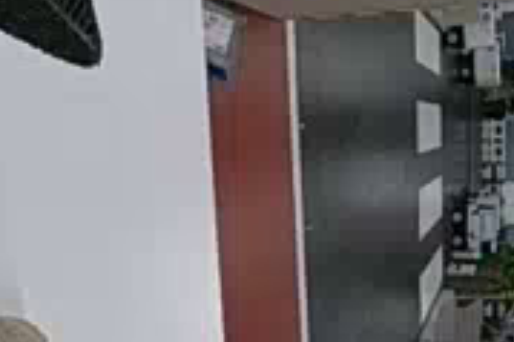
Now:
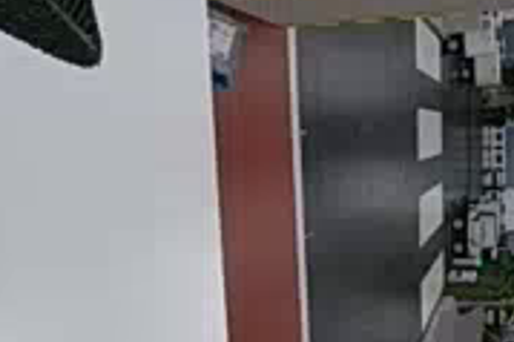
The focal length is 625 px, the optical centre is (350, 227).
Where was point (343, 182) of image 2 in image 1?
[342, 176]
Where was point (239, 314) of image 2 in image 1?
[238, 308]
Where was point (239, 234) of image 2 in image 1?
[238, 228]
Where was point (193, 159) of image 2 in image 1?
[189, 156]
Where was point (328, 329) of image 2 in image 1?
[327, 322]
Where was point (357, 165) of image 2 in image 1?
[356, 158]
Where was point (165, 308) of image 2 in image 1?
[160, 307]
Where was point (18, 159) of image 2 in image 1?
[8, 158]
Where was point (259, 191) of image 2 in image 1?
[258, 184]
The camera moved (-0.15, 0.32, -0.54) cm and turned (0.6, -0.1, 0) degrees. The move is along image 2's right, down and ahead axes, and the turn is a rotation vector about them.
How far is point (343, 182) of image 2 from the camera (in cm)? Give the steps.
Same point in image 1: (342, 176)
Lens distortion: small
Without the rotation = (342, 176) rotated by (-0.6, 0.1, 0) degrees = (343, 183)
Disparity in y = 183 − 182 = 1 px, too small to triangulate
Depth ≈ 394.6 cm
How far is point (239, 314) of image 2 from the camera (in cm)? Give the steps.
Same point in image 1: (238, 308)
Lens distortion: small
Without the rotation = (238, 308) rotated by (-0.6, 0.1, 0) degrees = (239, 315)
Disparity in y = 315 − 314 = 1 px, too small to triangulate
Depth ≈ 267.5 cm
